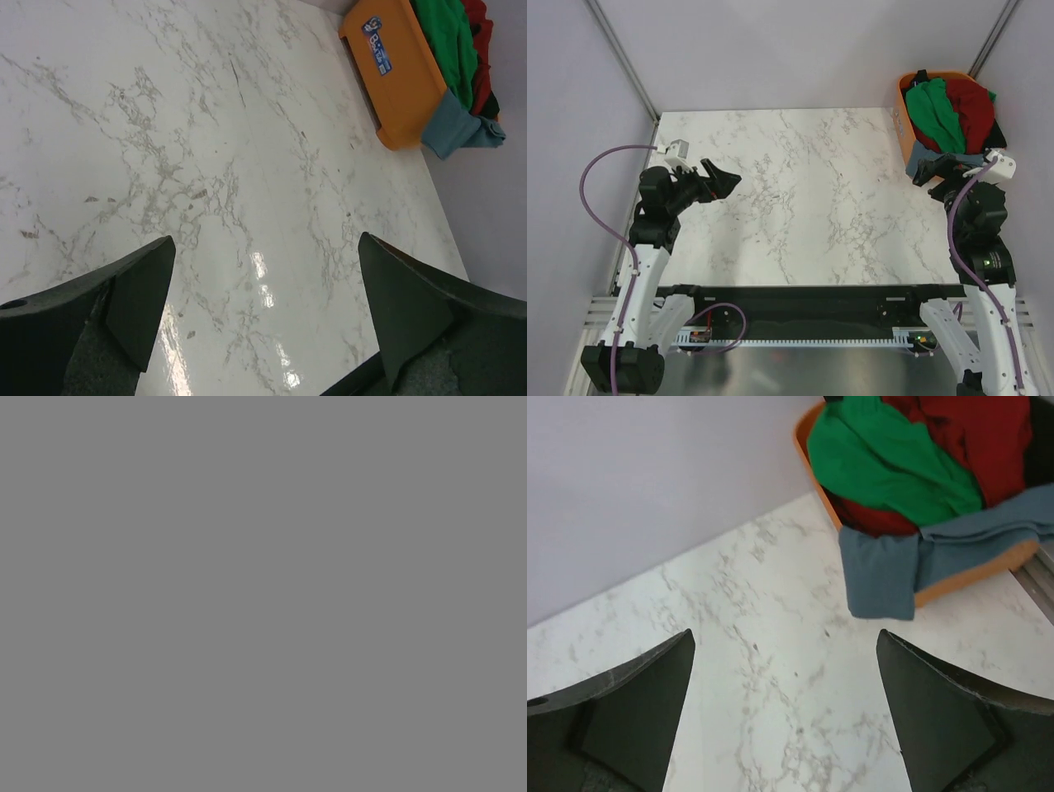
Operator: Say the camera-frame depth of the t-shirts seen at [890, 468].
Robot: Roughly 40.4 cm.
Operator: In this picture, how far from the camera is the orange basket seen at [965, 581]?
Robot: Roughly 42.5 cm.
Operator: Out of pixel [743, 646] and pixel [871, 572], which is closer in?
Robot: Pixel [871, 572].
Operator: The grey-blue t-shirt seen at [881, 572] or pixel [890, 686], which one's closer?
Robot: Pixel [890, 686].
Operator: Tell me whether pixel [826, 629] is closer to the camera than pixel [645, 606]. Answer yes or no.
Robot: Yes.
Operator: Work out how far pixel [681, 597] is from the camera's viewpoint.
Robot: Roughly 70.4 cm.
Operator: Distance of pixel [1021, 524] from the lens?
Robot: Roughly 31.9 cm.
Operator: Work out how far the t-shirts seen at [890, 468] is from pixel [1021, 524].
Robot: Roughly 16.0 cm.
